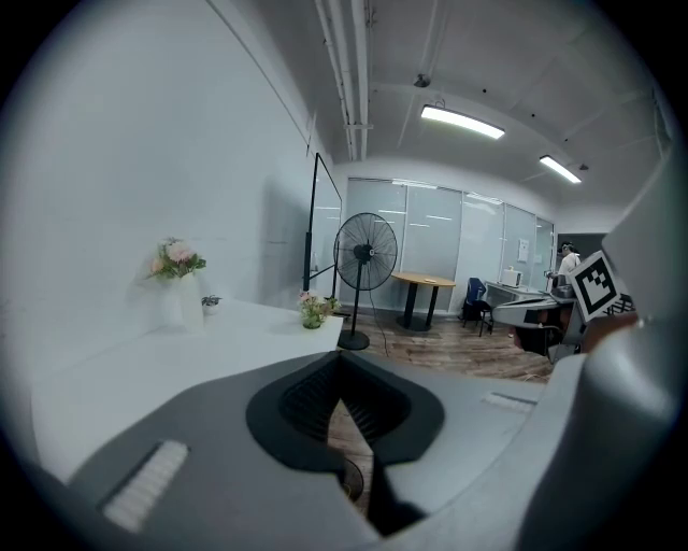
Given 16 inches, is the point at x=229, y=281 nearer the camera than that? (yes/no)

No

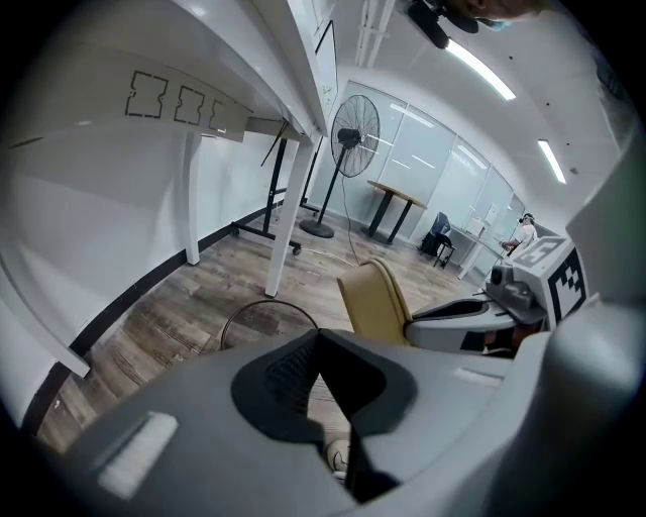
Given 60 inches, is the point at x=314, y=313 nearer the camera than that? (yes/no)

Yes

